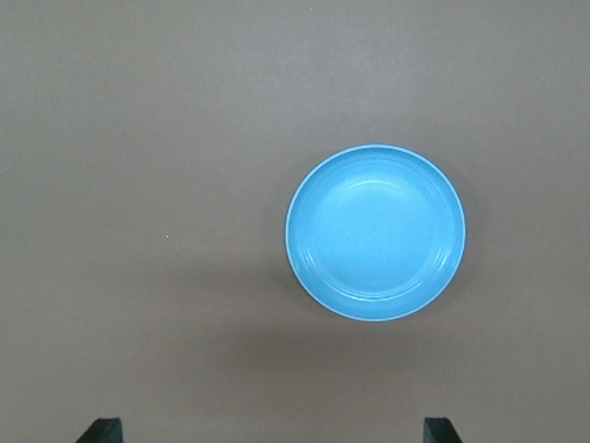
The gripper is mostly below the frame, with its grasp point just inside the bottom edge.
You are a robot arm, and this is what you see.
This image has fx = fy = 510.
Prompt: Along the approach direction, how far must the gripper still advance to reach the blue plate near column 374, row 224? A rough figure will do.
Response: 42 centimetres

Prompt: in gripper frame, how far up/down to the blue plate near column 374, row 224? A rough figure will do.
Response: 4 centimetres up

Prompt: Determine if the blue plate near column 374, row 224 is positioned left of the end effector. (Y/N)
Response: N

